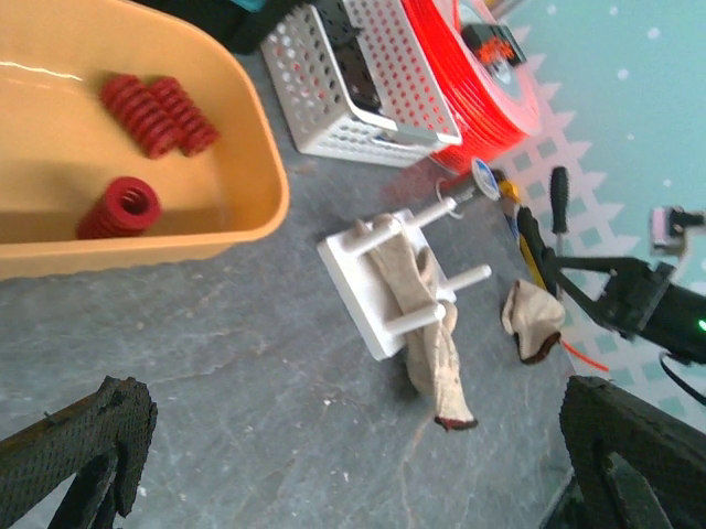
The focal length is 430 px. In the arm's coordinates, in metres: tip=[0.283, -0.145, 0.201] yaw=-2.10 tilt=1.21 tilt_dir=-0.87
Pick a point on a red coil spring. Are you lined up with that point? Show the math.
Red coil spring: pixel (196, 137)
Where the gripper would land if lowered straight down: (109, 505)
Gap right in the picture ≈ -0.027 m (measured parallel to the ground, though from here the point appears right of the landing spot)
Gap up in the picture ≈ 0.236 m
Picture right, in the arm's axes = (cos(yaw), sin(yaw)) = (cos(-2.10), sin(-2.10)) = (-0.505, -0.863)
Picture up, in the arm's axes = (-sin(yaw), cos(yaw)) = (0.863, -0.505)
Move = gap right × picture right + gap up × picture up = -0.027 × (-0.505, -0.863) + 0.236 × (0.863, -0.505) = (0.217, -0.096) m
New position = tip + move = (0.283, -0.145) + (0.217, -0.096) = (0.500, -0.241) m
Length of the move = √(0.217² + (-0.096)²) = 0.237 m
Lined up (within 0.02 m)? 0.237 ≥ 0.02, so no
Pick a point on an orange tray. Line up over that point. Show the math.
Orange tray: pixel (224, 197)
Where the gripper would land if lowered straight down: (109, 505)
Gap right in the picture ≈ 0.011 m
Gap up in the picture ≈ 0.211 m
Picture right, in the arm's axes = (cos(yaw), sin(yaw)) = (cos(-2.10), sin(-2.10)) = (-0.505, -0.863)
Picture up, in the arm's axes = (-sin(yaw), cos(yaw)) = (0.863, -0.505)
Move = gap right × picture right + gap up × picture up = 0.011 × (-0.505, -0.863) + 0.211 × (0.863, -0.505) = (0.177, -0.116) m
New position = tip + move = (0.283, -0.145) + (0.177, -0.116) = (0.460, -0.261) m
Length of the move = √(0.177² + (-0.116)²) = 0.212 m
Lined up to begin with (within 0.02 m)? 0.212 ≥ 0.02, so no
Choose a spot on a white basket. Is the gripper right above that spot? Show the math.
White basket: pixel (364, 129)
Where the gripper would land if lowered straight down: (109, 505)
Gap right in the picture ≈ 0.107 m
Gap up in the picture ≈ 0.329 m
Picture right, in the arm's axes = (cos(yaw), sin(yaw)) = (cos(-2.10), sin(-2.10)) = (-0.505, -0.863)
Picture up, in the arm's axes = (-sin(yaw), cos(yaw)) = (0.863, -0.505)
Move = gap right × picture right + gap up × picture up = 0.107 × (-0.505, -0.863) + 0.329 × (0.863, -0.505) = (0.230, -0.258) m
New position = tip + move = (0.283, -0.145) + (0.230, -0.258) = (0.513, -0.403) m
Length of the move = √(0.230² + (-0.258)²) = 0.346 m
Lined up (within 0.02 m)? 0.346 ≥ 0.02, so no
